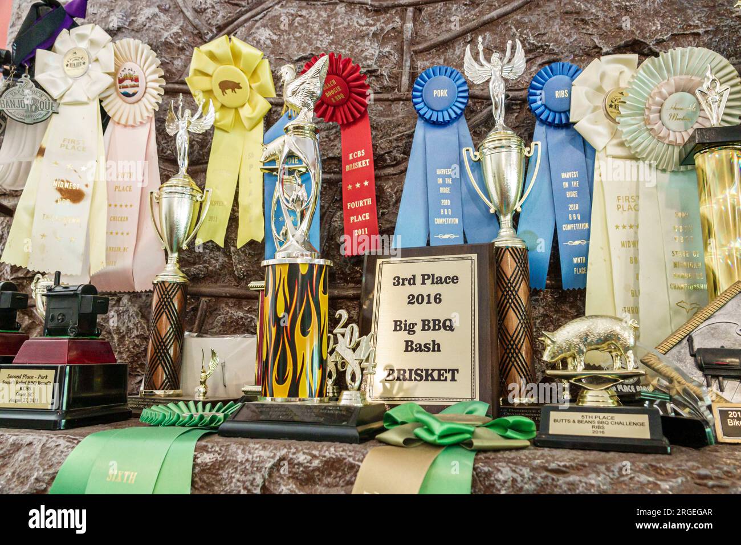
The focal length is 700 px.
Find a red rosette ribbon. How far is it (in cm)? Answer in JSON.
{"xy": [353, 147], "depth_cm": 85.7}
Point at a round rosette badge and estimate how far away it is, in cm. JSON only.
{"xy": [127, 178], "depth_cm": 90.5}
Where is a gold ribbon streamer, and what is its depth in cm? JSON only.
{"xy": [232, 133], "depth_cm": 89.5}
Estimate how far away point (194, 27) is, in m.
0.971
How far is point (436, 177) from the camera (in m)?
0.812
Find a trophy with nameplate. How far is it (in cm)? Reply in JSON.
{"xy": [298, 300], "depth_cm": 63.9}
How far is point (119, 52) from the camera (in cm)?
91.4
